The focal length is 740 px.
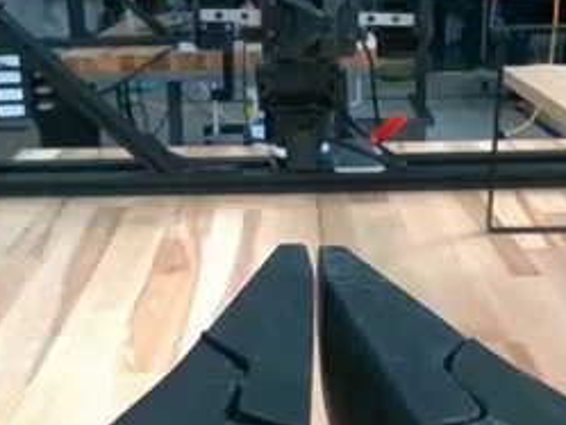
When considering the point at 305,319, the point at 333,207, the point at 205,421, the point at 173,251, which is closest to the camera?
the point at 205,421

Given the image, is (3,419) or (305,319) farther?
(3,419)

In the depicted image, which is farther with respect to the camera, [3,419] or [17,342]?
[17,342]

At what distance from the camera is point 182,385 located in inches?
2.63

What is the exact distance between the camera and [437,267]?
59.4cm

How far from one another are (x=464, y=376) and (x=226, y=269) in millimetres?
535

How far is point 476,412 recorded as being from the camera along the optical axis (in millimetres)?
62

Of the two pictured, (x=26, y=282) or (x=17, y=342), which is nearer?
(x=17, y=342)

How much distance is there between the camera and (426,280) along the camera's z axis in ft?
1.878

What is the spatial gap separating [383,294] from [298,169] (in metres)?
0.677

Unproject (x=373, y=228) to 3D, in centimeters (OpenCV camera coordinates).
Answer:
(8.1, 1.3, 67.2)

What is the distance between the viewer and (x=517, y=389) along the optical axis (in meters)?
0.066

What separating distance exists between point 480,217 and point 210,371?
0.650 metres

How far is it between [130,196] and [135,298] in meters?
0.232

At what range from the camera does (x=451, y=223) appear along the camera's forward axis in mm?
681

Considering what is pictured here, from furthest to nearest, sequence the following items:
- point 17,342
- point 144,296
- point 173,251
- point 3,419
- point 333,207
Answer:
point 333,207, point 173,251, point 144,296, point 17,342, point 3,419

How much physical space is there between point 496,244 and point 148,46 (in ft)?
4.292

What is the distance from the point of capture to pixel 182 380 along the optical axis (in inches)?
2.66

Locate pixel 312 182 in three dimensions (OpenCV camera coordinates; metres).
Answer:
(0.030, -0.032, 0.764)

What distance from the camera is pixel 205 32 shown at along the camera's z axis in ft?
1.993

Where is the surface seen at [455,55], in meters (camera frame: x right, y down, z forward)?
(1.105, -1.010, 4.714)

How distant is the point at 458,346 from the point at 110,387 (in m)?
0.399

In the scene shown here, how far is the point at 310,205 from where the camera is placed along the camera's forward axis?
732 mm
